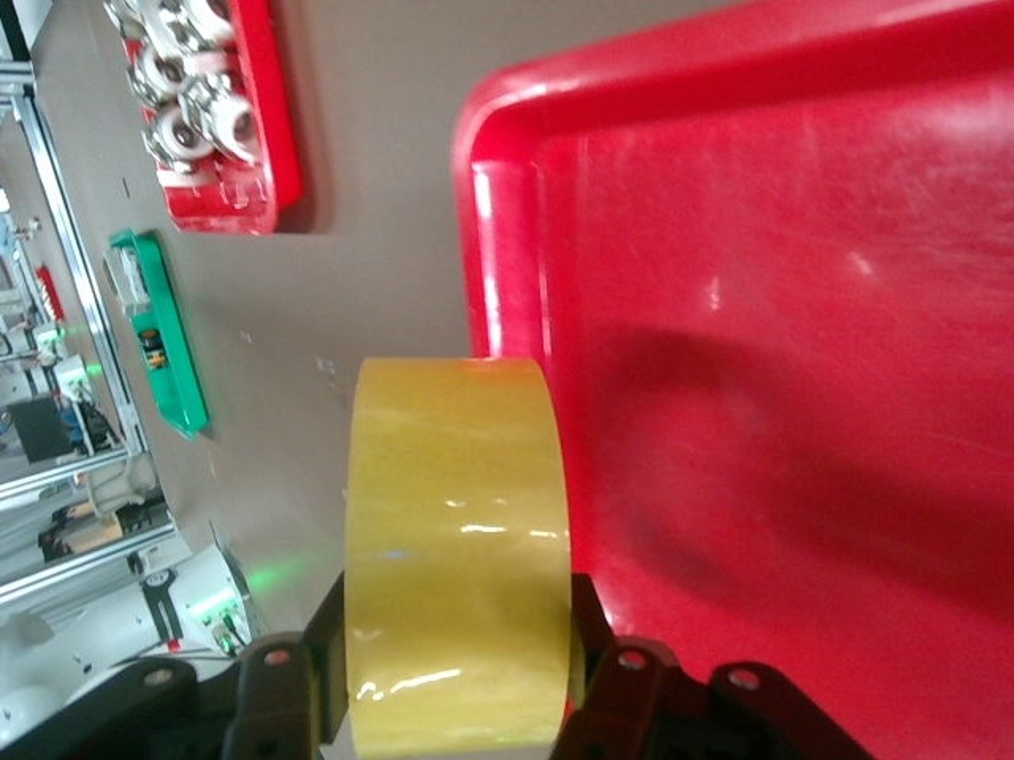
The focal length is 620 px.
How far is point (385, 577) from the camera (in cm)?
11.0
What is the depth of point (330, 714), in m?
0.13
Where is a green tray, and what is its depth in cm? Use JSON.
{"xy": [178, 376], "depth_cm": 92.5}
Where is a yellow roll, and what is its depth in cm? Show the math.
Pixel: (455, 523)
Edge pixels: (346, 558), (569, 558)
Size in pixels = 569 - 346 = 223 px
Actual size: about 4.2 cm
Distance from the camera = focal length * actual size / size in pixels = 620 * 4.2 / 223 = 11.7 cm
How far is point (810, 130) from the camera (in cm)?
17.7
